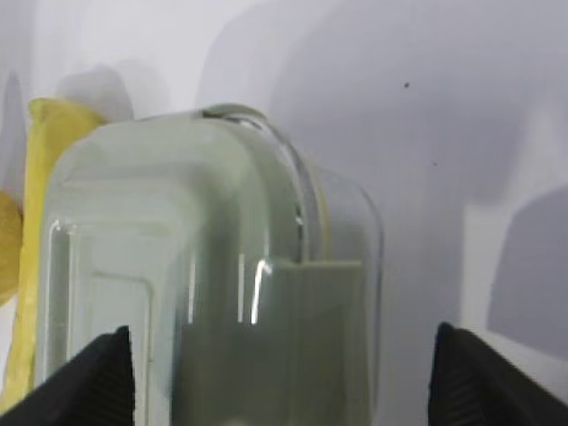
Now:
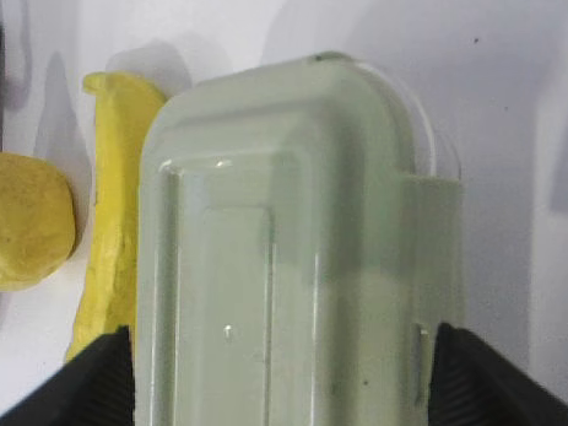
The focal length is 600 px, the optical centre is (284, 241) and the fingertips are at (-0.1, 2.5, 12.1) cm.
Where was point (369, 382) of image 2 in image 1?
out of view
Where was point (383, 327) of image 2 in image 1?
out of view
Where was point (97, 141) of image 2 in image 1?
[28, 177]
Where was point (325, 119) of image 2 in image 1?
[199, 190]
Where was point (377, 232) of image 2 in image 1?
[250, 326]
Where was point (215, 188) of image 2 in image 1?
[102, 254]
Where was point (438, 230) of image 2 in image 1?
[325, 324]
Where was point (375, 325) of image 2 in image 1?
out of view
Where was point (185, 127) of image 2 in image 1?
[75, 184]
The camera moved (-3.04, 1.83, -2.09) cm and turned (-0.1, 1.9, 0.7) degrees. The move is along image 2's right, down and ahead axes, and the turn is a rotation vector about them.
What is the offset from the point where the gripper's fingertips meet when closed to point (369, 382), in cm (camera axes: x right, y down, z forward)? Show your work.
In image 1: out of view, so can't triangulate
Depth by eye ≈ 13.5 cm
Right of the camera = (x − centre x) × depth / focal length = (369 − 284) × 13.5 / 600 = 1.9 cm
Down from the camera = (y − centre y) × depth / focal length = (382 − 241) × 13.5 / 600 = 3.2 cm
From the fingertips = (right, down, depth) − fingertips = (1.9, 3.2, 13.5) − (-0.1, 2.5, 12.1) = (2.0, 0.7, 1.4) cm
Between the fingers? maybe
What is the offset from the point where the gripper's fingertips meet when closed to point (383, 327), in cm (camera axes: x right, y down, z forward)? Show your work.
In image 1: out of view, so can't triangulate
Depth by eye ≈ 13.4 cm
Right of the camera = (x − centre x) × depth / focal length = (383 − 284) × 13.4 / 600 = 2.2 cm
Down from the camera = (y − centre y) × depth / focal length = (327 − 241) × 13.4 / 600 = 1.9 cm
From the fingertips = (right, down, depth) − fingertips = (2.2, 1.9, 13.4) − (-0.1, 2.5, 12.1) = (2.3, -0.6, 1.3) cm
Between the fingers? maybe
